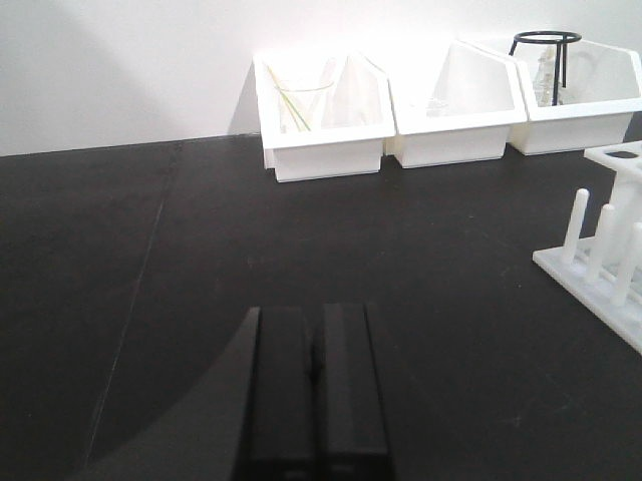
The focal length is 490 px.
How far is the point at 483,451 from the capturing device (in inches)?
10.88

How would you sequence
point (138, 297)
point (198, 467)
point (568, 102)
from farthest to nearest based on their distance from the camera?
point (568, 102)
point (138, 297)
point (198, 467)

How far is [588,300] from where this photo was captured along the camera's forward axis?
0.38 meters

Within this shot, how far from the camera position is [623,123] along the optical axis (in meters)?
0.63

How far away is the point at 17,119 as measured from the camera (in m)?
0.74

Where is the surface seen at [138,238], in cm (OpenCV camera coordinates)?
(-17.6, 2.1, 51.1)

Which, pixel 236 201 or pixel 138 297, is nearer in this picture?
pixel 138 297

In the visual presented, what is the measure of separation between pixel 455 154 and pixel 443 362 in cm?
35.3

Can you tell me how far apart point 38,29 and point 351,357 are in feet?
2.53

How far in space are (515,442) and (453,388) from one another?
0.154ft

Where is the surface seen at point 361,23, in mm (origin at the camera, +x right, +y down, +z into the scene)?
(78, -293, 742)

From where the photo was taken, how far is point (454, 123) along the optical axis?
0.58 m

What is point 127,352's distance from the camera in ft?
1.20

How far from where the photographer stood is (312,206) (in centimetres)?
55.2

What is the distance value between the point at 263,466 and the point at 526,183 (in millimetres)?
563

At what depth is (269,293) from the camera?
416 millimetres

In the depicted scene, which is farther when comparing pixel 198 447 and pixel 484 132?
pixel 484 132

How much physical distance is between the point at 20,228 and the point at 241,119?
1.182 feet

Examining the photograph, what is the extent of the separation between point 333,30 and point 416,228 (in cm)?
39.0

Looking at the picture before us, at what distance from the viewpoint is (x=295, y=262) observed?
455mm

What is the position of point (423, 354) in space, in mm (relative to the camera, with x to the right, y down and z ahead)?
(79, 94, 344)

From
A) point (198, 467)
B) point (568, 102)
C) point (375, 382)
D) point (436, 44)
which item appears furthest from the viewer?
point (436, 44)

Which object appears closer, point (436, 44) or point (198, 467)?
point (198, 467)
